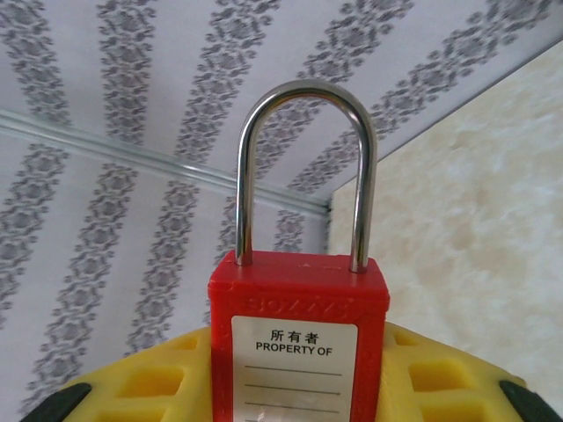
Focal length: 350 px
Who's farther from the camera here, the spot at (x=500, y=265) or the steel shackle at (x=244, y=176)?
the spot at (x=500, y=265)
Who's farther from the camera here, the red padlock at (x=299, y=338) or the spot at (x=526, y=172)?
the spot at (x=526, y=172)
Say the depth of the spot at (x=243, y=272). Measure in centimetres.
7.9 cm
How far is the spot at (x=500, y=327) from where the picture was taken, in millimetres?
377 mm
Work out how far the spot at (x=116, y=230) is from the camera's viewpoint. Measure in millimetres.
695 mm
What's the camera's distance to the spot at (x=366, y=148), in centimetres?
7.9 cm
